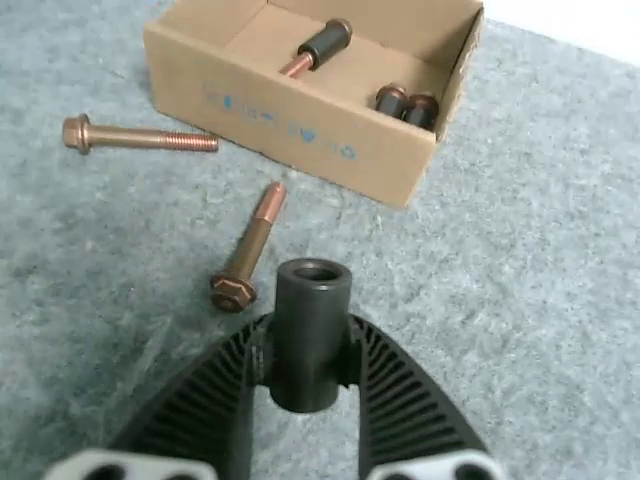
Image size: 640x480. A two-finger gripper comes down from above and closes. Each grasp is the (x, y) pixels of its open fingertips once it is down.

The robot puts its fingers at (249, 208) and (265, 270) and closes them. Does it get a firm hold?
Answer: No

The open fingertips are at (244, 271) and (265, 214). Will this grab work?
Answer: No

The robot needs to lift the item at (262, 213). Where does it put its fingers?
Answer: [[219, 233], [291, 249]]

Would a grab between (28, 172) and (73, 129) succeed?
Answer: No

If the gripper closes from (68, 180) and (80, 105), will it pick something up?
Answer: Yes

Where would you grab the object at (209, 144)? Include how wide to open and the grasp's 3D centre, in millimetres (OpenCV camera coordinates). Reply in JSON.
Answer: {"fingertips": [[82, 107], [112, 175]], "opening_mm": 54, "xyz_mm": [-121, -52, 234]}

